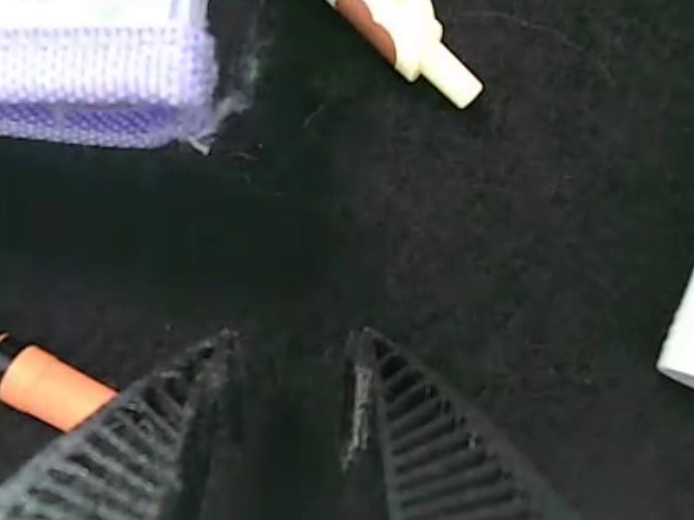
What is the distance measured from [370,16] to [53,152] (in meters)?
0.065

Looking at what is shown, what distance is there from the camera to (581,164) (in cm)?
14.7

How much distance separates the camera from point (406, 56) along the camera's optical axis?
13.8cm

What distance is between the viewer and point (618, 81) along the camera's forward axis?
0.148 m

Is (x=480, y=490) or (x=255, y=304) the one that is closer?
(x=480, y=490)

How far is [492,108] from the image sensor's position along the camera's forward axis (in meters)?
0.146

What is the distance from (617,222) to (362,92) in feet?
0.175

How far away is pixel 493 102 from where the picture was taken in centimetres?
14.6

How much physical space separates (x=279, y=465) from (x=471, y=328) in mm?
44

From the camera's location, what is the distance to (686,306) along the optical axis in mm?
140

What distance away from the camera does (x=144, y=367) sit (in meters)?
0.141

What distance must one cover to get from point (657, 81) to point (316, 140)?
2.56 inches

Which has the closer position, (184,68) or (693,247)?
(184,68)

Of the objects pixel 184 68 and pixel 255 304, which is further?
pixel 255 304

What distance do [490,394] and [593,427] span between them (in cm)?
1.9

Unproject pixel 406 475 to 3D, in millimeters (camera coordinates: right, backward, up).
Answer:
(7, -98, -27)

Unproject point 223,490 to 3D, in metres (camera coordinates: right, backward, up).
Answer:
(-0.023, -0.141, -0.043)

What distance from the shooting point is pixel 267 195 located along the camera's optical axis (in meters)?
0.144

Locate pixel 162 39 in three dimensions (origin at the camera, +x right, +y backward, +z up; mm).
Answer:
(-25, -100, 30)

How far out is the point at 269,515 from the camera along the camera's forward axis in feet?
0.464

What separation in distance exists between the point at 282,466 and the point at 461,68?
0.080m
